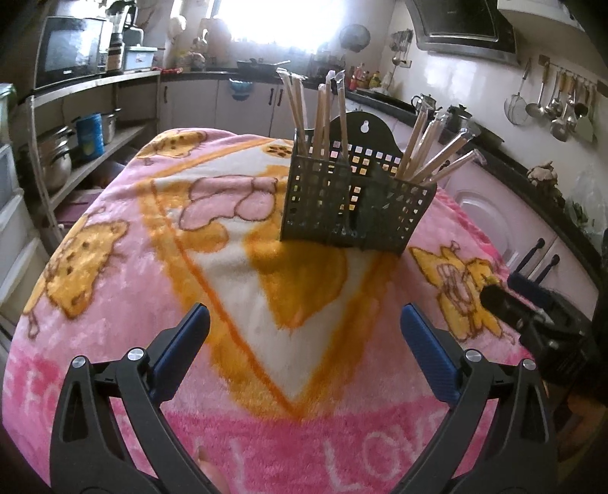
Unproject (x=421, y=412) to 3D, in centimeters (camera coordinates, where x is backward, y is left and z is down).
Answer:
(-14.5, -10.4, 14.9)

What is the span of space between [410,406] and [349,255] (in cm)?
19.0

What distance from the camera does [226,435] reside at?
0.11 meters

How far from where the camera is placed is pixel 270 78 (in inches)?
50.70

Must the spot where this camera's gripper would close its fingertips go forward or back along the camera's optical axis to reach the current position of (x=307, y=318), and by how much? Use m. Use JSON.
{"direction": "forward", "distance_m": 0.077}

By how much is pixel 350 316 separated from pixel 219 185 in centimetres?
27.7

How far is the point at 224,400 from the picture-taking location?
0.444 feet

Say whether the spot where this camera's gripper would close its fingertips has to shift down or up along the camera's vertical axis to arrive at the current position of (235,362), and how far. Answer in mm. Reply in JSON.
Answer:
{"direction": "down", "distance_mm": 60}

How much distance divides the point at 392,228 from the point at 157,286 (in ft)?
0.92

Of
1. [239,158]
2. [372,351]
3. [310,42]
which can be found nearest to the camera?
[372,351]

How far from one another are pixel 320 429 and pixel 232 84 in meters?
1.63

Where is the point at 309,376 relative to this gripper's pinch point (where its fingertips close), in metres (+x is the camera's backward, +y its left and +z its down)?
(-0.034, -0.005, 0.072)

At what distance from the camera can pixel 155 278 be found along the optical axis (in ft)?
0.66

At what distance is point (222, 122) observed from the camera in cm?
142.8

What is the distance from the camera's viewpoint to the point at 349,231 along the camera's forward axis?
29.2 centimetres

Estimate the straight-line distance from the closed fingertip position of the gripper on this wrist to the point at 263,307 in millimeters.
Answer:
90

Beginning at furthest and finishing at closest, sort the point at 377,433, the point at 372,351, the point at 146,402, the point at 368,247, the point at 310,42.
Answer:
the point at 310,42 → the point at 368,247 → the point at 372,351 → the point at 377,433 → the point at 146,402

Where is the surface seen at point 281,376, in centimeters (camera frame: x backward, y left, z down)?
(-16.1, 1.7, 10.5)

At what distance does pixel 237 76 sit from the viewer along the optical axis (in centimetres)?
122.7

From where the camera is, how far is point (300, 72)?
1.69 metres

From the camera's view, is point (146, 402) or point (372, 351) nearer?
point (146, 402)

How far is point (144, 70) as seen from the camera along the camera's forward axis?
893 mm

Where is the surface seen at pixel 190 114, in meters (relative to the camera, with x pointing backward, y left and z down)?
(-1.325, 0.790, -0.889)

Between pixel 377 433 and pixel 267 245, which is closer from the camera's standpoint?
pixel 377 433

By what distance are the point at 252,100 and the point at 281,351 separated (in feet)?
5.33

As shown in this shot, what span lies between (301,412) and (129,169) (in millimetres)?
483
